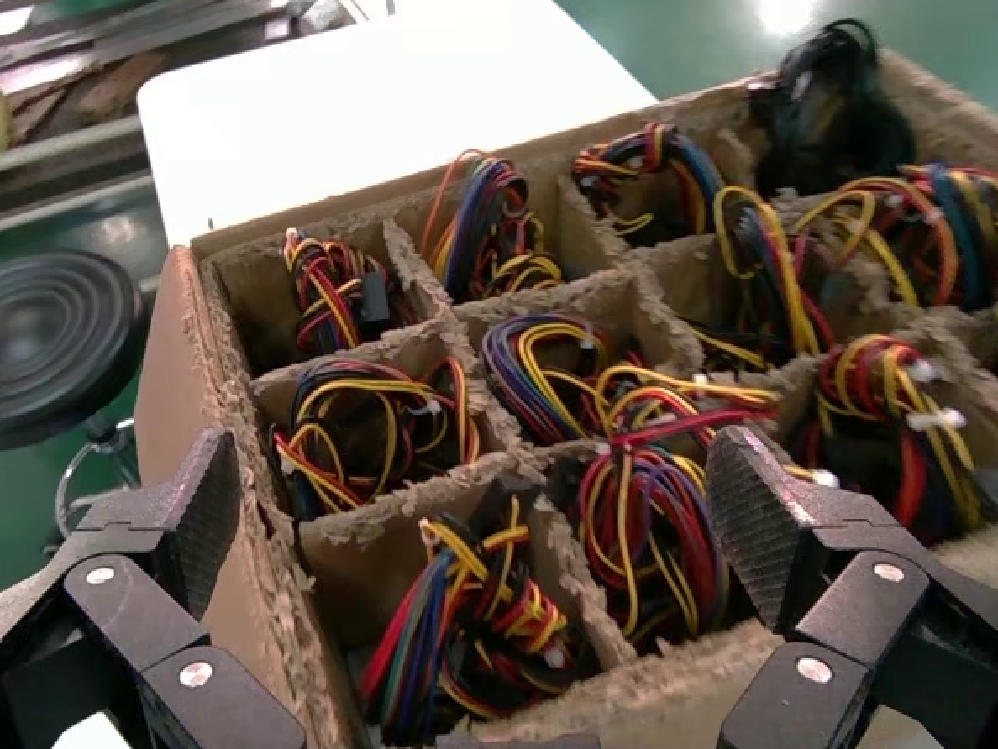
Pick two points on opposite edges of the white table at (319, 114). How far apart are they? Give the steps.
True size ≈ 58.1 cm
Opposite edges: (150, 165), (590, 35)
Size in the image = sqrt((590 - 150)^2 + (165 - 35)^2) = 459 px
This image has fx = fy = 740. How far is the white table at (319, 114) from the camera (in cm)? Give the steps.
Depth = focal length * true size / size in the image = 740 * 58.1 / 459 = 93.7 cm
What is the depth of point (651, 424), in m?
0.24
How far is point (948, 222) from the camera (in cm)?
30.8
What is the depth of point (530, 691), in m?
0.25
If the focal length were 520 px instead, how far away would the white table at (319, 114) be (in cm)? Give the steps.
Depth = focal length * true size / size in the image = 520 * 58.1 / 459 = 65.8 cm
